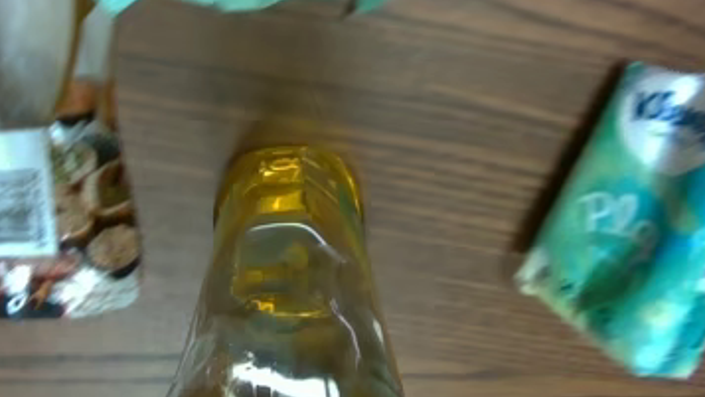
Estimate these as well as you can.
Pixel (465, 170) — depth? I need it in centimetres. Looks like 20.5 cm.
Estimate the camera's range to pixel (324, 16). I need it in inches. 7.3 in from the camera.
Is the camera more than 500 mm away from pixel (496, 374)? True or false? false
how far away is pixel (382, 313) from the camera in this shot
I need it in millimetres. Its depth is about 218 mm.
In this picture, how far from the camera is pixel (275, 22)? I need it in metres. Somewhere near 0.183 m.
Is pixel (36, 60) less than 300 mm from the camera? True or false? true
